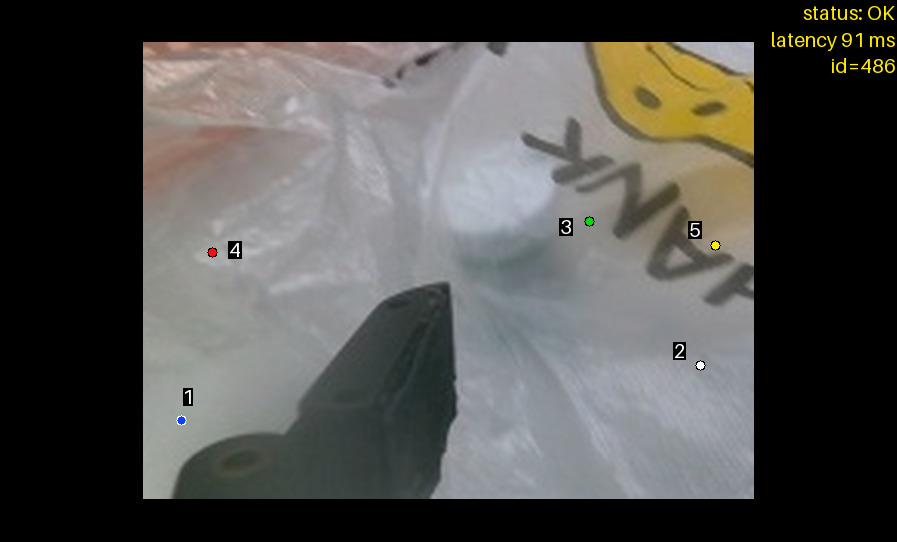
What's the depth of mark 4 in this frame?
~29.7 centimetres
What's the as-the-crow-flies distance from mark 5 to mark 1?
~19.1 centimetres
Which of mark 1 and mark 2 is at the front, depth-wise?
Mark 2
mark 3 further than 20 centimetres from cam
Yes
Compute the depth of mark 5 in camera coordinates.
~22.1 centimetres
